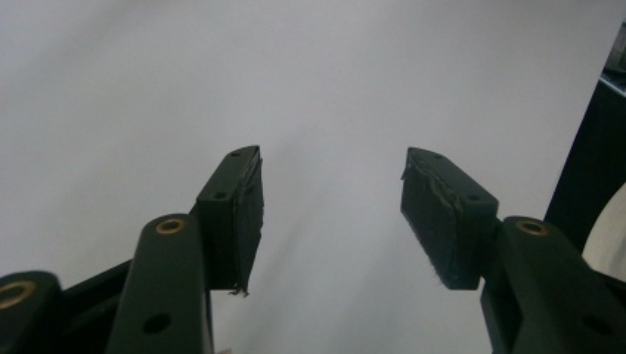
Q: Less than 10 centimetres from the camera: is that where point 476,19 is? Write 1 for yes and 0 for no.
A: 0
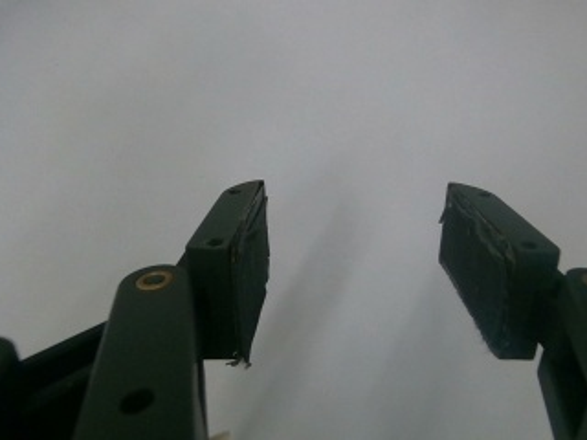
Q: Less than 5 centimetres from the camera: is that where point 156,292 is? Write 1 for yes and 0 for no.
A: 0
